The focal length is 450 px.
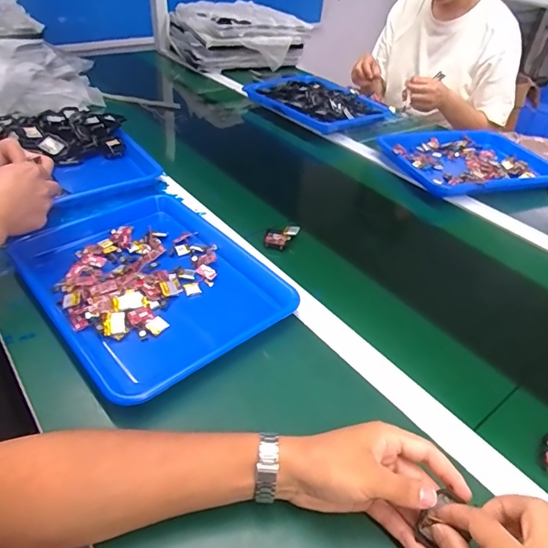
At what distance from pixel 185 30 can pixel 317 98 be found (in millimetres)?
513

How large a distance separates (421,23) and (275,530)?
122.4cm

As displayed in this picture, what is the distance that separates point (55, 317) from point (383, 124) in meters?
0.825

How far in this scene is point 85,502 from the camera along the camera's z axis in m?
0.328

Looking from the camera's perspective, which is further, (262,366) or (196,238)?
(196,238)

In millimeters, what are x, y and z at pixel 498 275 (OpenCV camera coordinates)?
(724, 5, 1432)

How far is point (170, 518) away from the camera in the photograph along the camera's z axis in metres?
0.358

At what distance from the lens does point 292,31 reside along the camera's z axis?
131.2cm

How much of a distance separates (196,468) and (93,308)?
251 mm

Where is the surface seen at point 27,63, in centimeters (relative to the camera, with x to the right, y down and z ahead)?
(-48.6, -41.5, 89.6)

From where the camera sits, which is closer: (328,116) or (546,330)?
(328,116)

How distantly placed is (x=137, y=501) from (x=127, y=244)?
369 mm

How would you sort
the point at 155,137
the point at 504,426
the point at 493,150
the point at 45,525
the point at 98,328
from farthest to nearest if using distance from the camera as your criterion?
the point at 155,137 > the point at 493,150 > the point at 98,328 > the point at 504,426 > the point at 45,525

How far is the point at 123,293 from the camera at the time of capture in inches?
21.18

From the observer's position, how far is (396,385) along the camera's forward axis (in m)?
0.497

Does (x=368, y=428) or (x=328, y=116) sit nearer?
(x=368, y=428)

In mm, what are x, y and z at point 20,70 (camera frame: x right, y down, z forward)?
(-494, -398, 887)

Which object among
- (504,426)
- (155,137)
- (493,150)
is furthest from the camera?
(155,137)

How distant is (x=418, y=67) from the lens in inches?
47.63

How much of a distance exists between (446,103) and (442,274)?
2.088 ft

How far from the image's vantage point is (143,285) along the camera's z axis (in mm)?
550

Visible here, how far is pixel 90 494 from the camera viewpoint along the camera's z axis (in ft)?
1.082

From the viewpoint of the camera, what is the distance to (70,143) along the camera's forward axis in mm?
809
